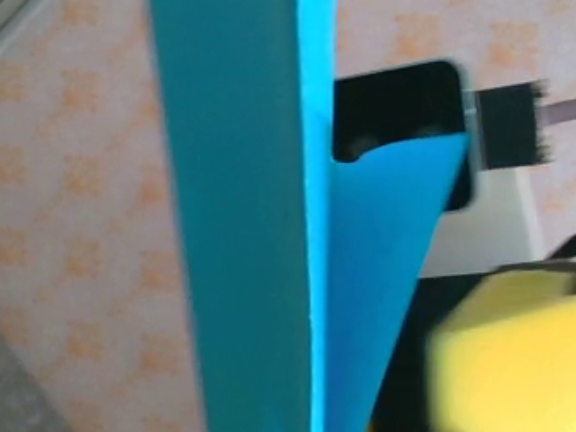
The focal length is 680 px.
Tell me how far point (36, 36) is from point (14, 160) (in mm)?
143

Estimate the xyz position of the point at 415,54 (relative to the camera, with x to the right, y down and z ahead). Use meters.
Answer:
(0.129, -0.162, 0.697)

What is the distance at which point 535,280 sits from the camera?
0.466 feet

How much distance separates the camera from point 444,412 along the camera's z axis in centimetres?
10.5

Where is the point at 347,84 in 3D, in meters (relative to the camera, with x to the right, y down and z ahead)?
(0.017, -0.037, 0.198)

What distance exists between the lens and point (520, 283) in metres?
0.141

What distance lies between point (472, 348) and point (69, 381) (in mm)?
743

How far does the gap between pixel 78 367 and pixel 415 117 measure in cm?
67.2

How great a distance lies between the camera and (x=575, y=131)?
65.9 centimetres

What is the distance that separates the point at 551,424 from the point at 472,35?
2.068 feet

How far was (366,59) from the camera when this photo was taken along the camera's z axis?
2.321ft

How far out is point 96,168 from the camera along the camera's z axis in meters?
0.774

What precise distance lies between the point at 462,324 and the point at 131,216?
2.235ft

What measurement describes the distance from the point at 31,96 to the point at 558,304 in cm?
77.6

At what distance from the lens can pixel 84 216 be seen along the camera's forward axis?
776mm

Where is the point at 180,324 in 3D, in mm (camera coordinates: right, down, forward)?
(-119, 122, 744)

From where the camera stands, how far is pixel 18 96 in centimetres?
80.0

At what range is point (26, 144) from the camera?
795 millimetres
